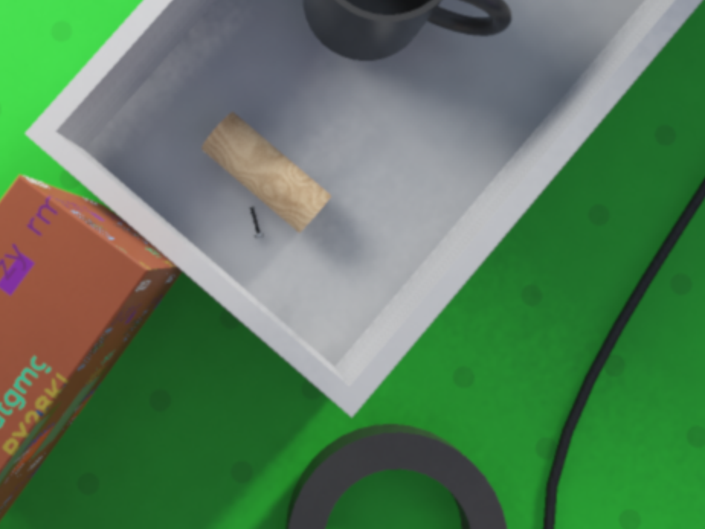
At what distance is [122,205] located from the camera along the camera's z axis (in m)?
0.40

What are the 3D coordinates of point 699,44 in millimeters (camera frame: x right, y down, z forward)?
(193, -124, 511)

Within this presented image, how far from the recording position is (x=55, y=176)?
0.47 meters

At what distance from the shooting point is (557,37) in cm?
49.8

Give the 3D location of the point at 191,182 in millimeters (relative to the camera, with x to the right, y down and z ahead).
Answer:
(-88, -45, 476)

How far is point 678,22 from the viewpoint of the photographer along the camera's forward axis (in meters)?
0.43

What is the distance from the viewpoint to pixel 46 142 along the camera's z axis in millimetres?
397

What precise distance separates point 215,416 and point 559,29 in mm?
285

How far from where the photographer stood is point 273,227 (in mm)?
481

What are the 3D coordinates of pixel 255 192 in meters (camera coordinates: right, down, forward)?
(-0.051, -0.038, 0.462)

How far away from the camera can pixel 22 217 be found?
0.30 metres

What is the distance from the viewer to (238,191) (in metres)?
0.48

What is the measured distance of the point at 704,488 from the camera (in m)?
0.51
